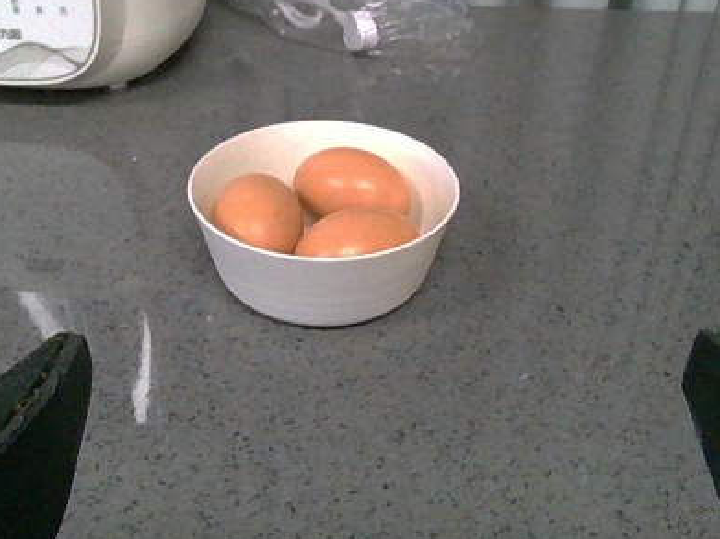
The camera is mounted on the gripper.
the uppermost egg located at (x=352, y=186) depth along approach from the fingertips: 22.4 cm.
end effector to the round white bowl located at (x=323, y=282) axial: 15.3 cm.
the round white bowl located at (x=323, y=282) lateral offset from the jaws: 0.5 cm to the left.
